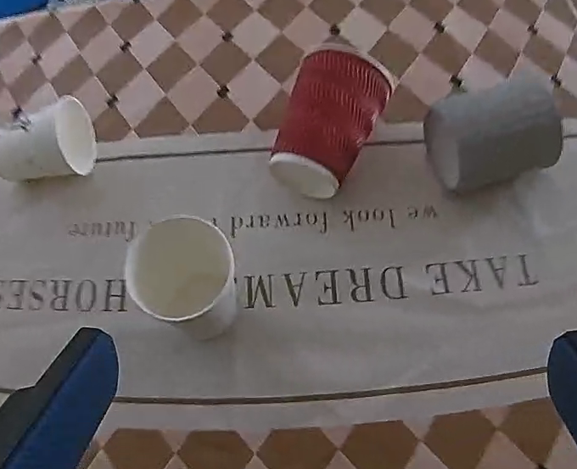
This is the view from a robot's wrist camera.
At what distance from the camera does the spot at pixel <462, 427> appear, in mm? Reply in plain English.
From where the picture was taken, the spot at pixel <462, 427> is about 356 millimetres away.
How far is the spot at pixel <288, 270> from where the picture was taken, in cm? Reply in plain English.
In this image, the depth of the spot at pixel <288, 270> is roughly 42.3 centimetres.
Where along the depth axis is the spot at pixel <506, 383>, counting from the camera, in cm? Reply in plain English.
In camera coordinates, the spot at pixel <506, 383> has a depth of 36.8 centimetres.
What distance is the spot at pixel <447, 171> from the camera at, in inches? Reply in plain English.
The spot at pixel <447, 171> appears at a camera distance of 16.6 inches.
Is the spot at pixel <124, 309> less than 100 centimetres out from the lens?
yes
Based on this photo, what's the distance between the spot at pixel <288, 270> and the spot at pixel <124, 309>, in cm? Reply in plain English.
Taking depth into account, the spot at pixel <288, 270> and the spot at pixel <124, 309> are 14.0 centimetres apart.
